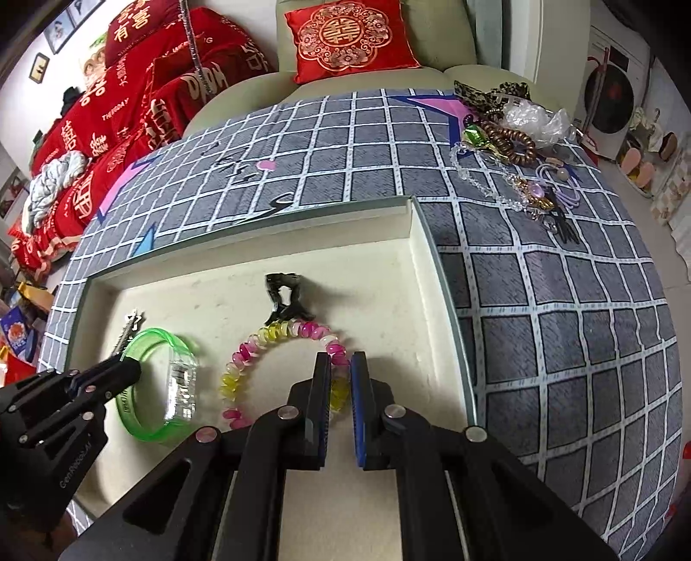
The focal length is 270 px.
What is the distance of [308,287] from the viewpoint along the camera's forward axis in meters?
0.156

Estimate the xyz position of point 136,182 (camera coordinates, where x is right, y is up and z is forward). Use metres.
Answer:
(-0.330, 0.184, 0.311)

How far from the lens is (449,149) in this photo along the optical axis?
20.1 centimetres

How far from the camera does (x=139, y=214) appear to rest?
0.832ft

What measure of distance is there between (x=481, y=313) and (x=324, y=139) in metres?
0.219

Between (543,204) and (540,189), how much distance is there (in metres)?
0.018

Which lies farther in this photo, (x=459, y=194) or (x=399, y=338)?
(x=459, y=194)

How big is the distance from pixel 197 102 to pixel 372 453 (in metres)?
0.981

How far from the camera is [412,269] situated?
151 mm

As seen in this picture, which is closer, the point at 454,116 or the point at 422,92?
the point at 454,116

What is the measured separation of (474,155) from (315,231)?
0.166m

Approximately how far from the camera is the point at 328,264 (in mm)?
161

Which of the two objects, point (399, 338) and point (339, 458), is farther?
point (399, 338)

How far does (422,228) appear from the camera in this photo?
0.126 metres

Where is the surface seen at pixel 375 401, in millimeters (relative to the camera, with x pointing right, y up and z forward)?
(13, -36, 84)

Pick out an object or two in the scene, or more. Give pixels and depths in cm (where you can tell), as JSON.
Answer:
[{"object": "green bangle", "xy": [145, 435]}, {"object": "silver star hair clip", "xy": [129, 325], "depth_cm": 16.3}, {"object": "shallow cream tray", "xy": [388, 302], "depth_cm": 14.4}, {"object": "pink-yellow bead bracelet", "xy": [276, 334]}]

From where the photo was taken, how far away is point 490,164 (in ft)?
0.603

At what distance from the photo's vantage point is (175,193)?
250 millimetres
